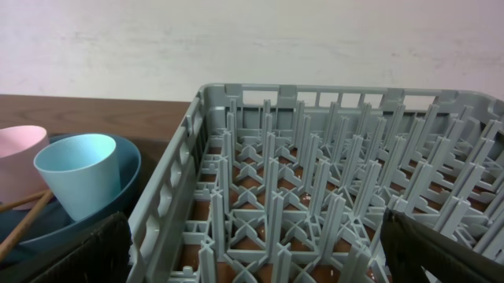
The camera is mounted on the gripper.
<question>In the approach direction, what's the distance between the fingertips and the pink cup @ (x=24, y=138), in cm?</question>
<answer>21.1 cm</answer>
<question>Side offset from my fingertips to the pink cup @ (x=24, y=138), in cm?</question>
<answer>Left 28.0 cm</answer>
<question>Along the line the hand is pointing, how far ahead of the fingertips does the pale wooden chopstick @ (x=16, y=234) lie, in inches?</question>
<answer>3.6 in</answer>
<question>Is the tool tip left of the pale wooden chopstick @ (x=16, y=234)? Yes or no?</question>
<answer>No</answer>
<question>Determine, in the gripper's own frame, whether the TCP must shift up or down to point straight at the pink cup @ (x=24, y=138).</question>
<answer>Down</answer>
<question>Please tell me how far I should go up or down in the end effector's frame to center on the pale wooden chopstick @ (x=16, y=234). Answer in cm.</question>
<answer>Down 9.4 cm</answer>
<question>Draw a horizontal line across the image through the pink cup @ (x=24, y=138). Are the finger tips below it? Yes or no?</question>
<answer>Yes</answer>
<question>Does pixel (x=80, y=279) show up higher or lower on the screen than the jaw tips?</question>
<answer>Lower</answer>
